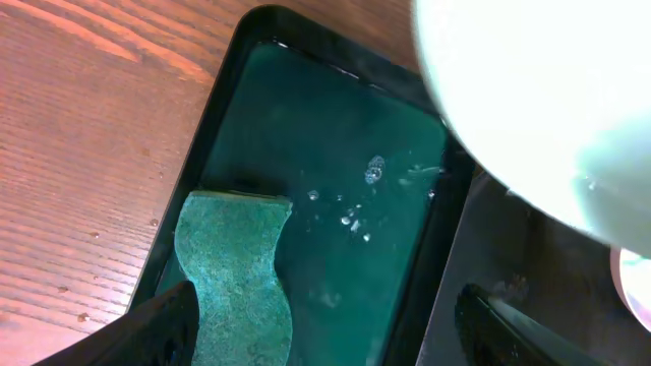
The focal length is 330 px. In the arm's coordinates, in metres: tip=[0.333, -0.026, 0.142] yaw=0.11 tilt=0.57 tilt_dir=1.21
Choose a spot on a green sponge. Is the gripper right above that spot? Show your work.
Green sponge: pixel (229, 227)
Where the gripper would land: (272, 242)
Error right in the picture ≈ -0.027 m
Error up in the picture ≈ 0.011 m
Picture right, in the arm's axes = (cos(yaw), sin(yaw)) = (cos(0.11), sin(0.11)) = (0.994, 0.110)
Picture up, in the arm's axes = (-sin(yaw), cos(yaw)) = (-0.110, 0.994)
Move = error right × picture right + error up × picture up = -0.027 × (0.994, 0.110) + 0.011 × (-0.110, 0.994) = (-0.028, 0.008) m
Target = tip + move = (0.333, -0.026) + (-0.028, 0.008) = (0.305, -0.018) m
Length of the move = √((-0.028)² + 0.008²) = 0.029 m
Lined up (within 0.02 m)? 0.029 ≥ 0.02, so no
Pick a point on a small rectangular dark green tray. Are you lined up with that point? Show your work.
Small rectangular dark green tray: pixel (286, 47)
Where the gripper would land: (272, 242)
Error right in the picture ≈ 0.010 m
Error up in the picture ≈ 0.141 m
Picture right, in the arm's axes = (cos(yaw), sin(yaw)) = (cos(0.11), sin(0.11)) = (0.994, 0.110)
Picture up, in the arm's axes = (-sin(yaw), cos(yaw)) = (-0.110, 0.994)
Move = error right × picture right + error up × picture up = 0.010 × (0.994, 0.110) + 0.141 × (-0.110, 0.994) = (-0.006, 0.141) m
Target = tip + move = (0.333, -0.026) + (-0.006, 0.141) = (0.327, 0.115) m
Length of the move = √((-0.006)² + 0.141²) = 0.141 m
Lined up (within 0.02 m)? 0.141 ≥ 0.02, so no
